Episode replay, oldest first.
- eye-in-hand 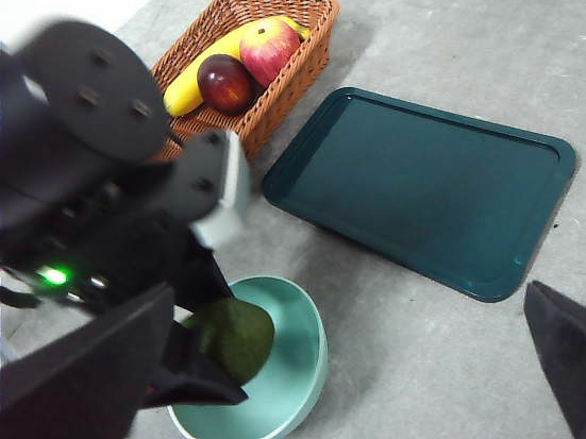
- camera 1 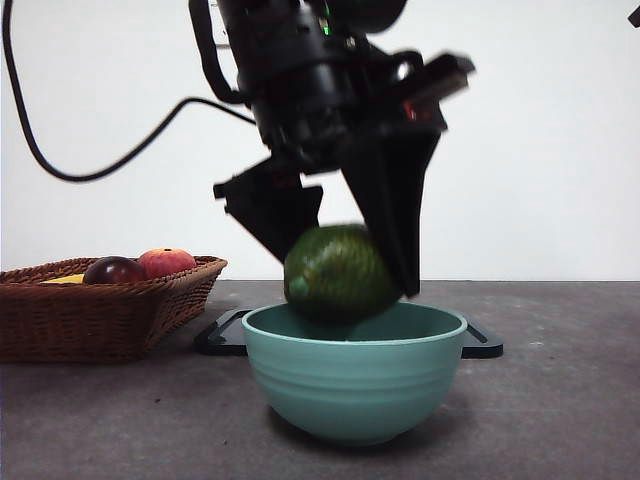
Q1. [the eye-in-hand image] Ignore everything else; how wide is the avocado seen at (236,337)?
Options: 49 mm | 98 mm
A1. 49 mm

